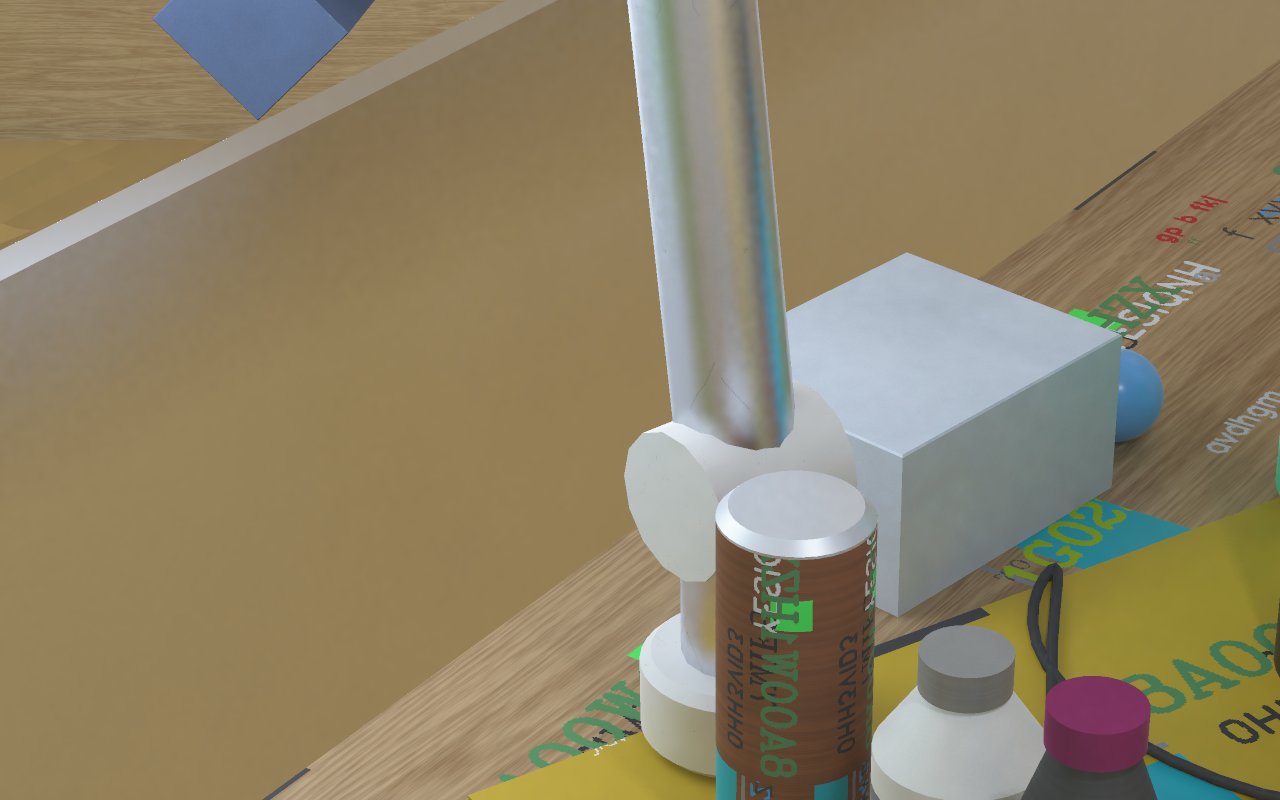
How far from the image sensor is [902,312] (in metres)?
1.27

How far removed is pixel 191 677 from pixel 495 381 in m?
0.23

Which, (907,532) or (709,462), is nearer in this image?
(709,462)

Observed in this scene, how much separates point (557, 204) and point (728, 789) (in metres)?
0.51

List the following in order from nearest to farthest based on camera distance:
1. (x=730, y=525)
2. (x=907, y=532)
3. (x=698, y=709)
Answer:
1. (x=730, y=525)
2. (x=698, y=709)
3. (x=907, y=532)

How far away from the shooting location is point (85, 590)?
1.29 meters

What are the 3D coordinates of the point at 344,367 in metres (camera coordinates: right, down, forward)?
(-0.134, -0.015, 1.394)

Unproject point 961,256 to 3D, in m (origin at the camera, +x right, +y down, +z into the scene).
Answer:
(0.195, -0.087, 1.875)

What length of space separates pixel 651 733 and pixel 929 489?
0.15 metres

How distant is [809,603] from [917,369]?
0.25 metres

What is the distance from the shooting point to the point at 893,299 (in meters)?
1.28

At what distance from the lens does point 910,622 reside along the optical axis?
1194 millimetres

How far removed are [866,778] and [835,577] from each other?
90mm

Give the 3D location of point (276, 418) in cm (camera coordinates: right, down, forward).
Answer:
(-16.1, 0.8, 136.3)

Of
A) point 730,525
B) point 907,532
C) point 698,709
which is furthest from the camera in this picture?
point 907,532

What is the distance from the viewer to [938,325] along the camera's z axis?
1.26 meters

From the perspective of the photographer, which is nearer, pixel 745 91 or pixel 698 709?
pixel 745 91

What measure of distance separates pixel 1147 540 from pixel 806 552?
0.983ft

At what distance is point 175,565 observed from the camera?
1333 mm

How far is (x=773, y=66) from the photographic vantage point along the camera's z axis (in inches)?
64.25

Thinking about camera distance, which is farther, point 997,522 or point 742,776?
point 997,522

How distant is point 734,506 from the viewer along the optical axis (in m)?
1.01

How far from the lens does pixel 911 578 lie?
119.4 cm
